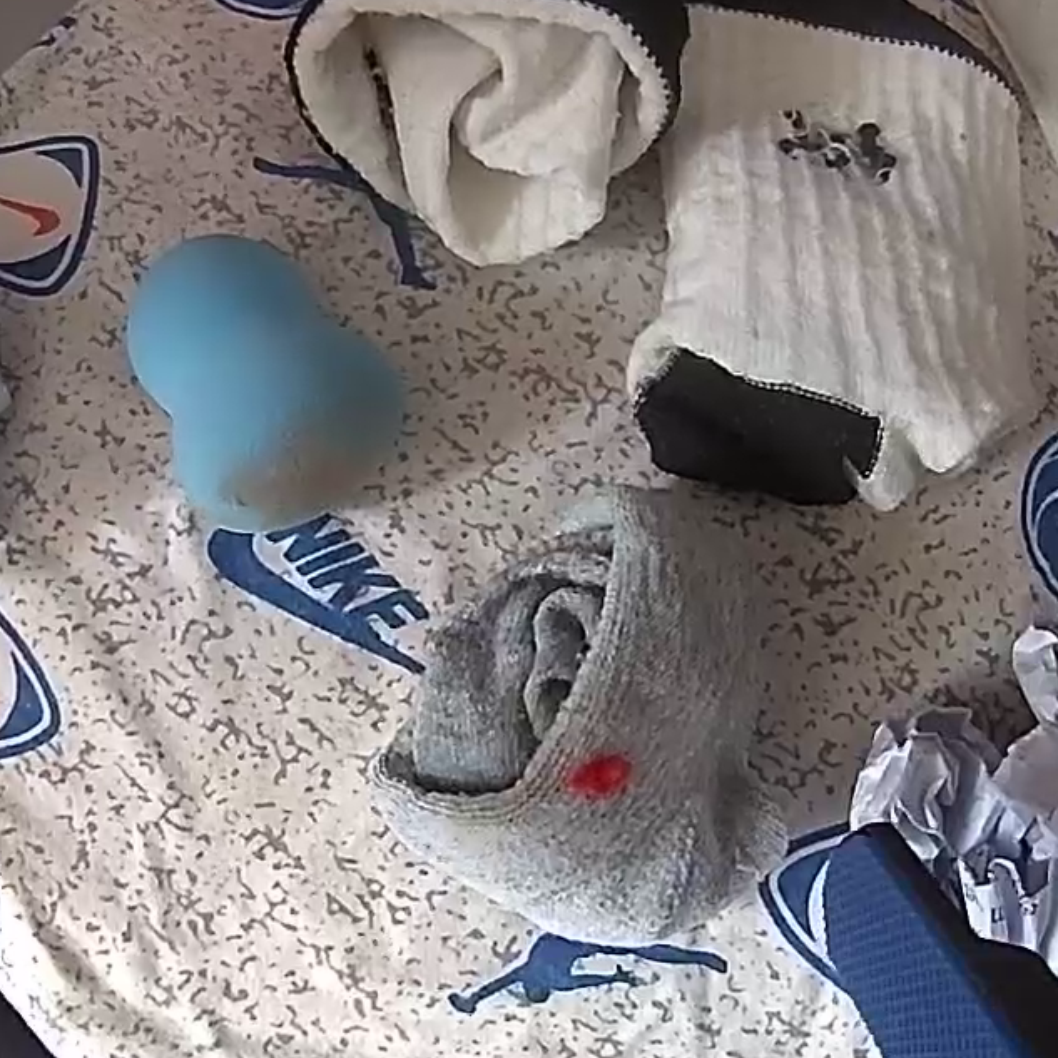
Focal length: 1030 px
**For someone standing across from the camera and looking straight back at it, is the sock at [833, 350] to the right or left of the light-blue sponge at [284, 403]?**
Left

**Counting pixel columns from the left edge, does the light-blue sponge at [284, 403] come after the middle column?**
No

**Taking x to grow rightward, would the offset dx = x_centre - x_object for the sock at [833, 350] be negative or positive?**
Negative

